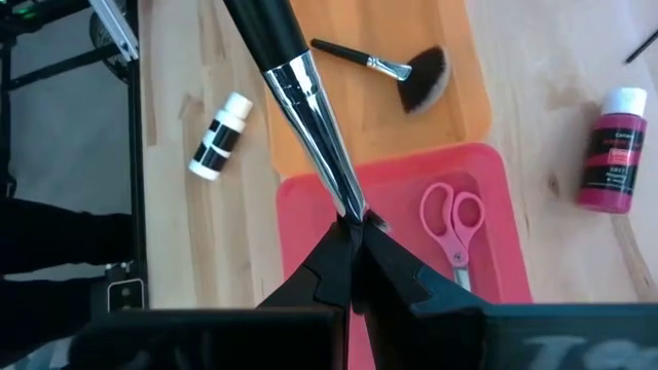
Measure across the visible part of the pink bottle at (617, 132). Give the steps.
True size ~ 10.1 cm
Edges: (602, 211), (626, 87)
Size in pixels = sqrt((626 - 602)**2 + (211 - 87)**2) = 126 px
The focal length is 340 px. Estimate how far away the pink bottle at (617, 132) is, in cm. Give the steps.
Depth = focal length * true size / size in pixels = 340 * 10.1 / 126 = 27.3 cm
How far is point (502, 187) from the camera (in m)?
0.268
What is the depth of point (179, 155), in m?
0.414
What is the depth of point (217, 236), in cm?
38.4
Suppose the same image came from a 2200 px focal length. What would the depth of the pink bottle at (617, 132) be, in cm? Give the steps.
Depth = focal length * true size / size in pixels = 2200 * 10.1 / 126 = 176.3 cm
